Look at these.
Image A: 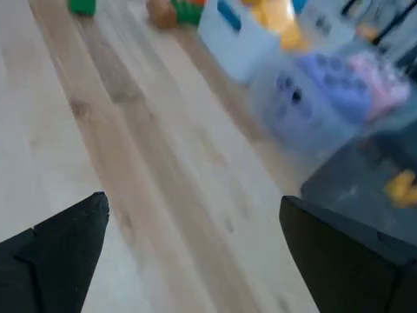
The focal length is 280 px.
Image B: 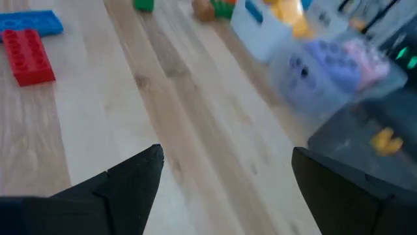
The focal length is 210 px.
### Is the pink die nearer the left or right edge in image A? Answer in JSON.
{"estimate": "right"}

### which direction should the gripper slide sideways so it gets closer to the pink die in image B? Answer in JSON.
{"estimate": "right"}

